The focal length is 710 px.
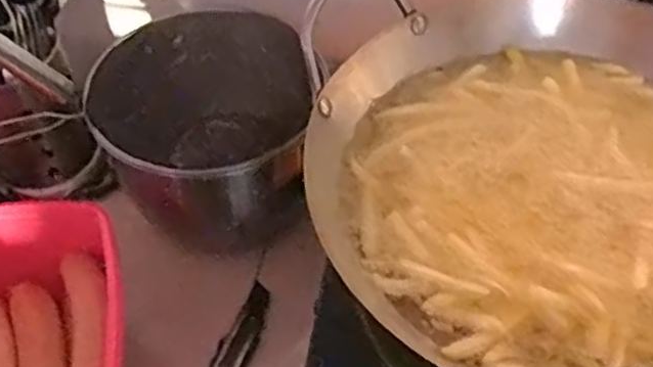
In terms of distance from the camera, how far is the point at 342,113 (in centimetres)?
46.8

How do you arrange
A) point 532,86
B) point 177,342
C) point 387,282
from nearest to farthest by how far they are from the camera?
point 387,282, point 532,86, point 177,342

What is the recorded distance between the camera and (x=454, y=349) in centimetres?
36.7

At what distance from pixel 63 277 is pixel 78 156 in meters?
0.18

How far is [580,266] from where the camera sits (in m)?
0.40

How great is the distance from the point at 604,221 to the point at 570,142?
6.4cm

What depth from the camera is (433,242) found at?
1.370 feet

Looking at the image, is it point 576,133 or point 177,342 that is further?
point 177,342

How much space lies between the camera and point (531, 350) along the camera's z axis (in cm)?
37.3

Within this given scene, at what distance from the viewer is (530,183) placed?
0.44 metres

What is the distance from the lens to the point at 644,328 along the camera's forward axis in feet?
1.25

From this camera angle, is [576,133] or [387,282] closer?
[387,282]

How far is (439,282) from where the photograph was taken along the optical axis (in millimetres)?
398

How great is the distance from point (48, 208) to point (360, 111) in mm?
228

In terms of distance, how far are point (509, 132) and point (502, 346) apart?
15.5 cm

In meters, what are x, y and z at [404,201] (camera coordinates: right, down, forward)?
(0.048, 0.011, 0.437)

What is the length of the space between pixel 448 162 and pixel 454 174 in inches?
0.44

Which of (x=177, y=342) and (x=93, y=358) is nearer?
(x=93, y=358)

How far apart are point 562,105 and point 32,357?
0.41 metres

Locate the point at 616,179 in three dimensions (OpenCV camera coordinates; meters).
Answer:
(0.179, -0.002, 0.442)

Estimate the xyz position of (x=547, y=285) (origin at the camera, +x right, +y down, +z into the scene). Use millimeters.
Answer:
(123, 57, 397)

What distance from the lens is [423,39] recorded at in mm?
519

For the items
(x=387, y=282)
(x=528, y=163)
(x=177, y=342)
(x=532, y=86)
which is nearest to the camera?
(x=387, y=282)
